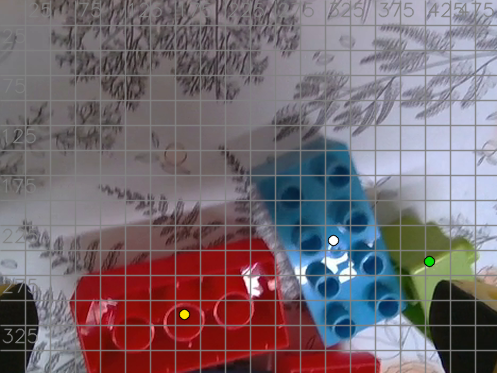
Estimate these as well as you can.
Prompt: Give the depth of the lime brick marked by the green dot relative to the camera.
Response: 12.8 cm

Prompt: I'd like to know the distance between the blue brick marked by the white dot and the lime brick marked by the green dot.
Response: 2.9 cm

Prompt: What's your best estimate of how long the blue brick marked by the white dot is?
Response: 6.6 cm

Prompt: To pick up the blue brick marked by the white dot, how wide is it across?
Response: 3.0 cm

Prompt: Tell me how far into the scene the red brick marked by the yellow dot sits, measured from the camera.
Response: 13.1 cm

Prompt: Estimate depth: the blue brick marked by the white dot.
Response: 13.6 cm

